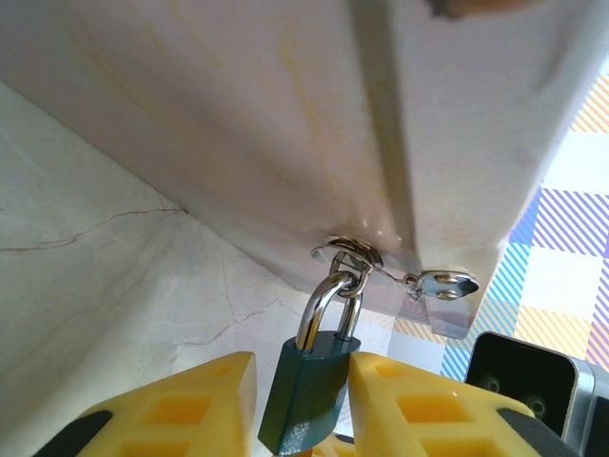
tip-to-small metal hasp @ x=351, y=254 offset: Right 1.2 cm / up 2.6 cm / forward 1.3 cm
